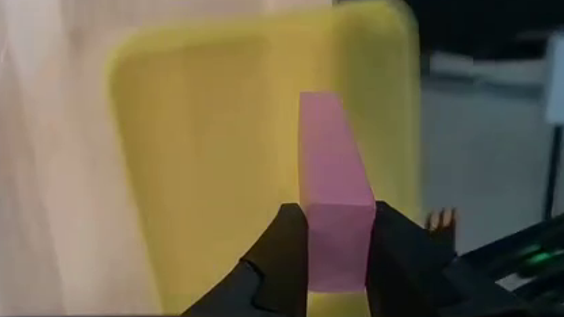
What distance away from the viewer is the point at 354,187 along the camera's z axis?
99 mm

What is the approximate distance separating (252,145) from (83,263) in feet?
0.328

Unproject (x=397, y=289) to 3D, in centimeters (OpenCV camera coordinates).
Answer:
(1.7, 1.9, 6.5)

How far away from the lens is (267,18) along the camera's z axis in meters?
0.222

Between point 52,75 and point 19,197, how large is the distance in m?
0.054

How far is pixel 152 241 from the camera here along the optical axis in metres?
0.220

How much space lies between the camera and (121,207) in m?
0.209

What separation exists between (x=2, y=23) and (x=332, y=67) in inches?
6.21

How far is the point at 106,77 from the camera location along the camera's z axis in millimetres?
192

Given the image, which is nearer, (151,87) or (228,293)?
(228,293)

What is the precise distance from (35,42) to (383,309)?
0.570 ft

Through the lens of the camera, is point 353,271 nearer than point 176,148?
Yes

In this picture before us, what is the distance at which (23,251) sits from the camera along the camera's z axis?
19.3cm

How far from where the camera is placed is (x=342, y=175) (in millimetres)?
104

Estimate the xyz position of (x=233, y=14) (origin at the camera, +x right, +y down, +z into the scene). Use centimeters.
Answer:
(-2.4, -7.1, 21.4)

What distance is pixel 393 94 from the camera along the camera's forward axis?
0.646 ft
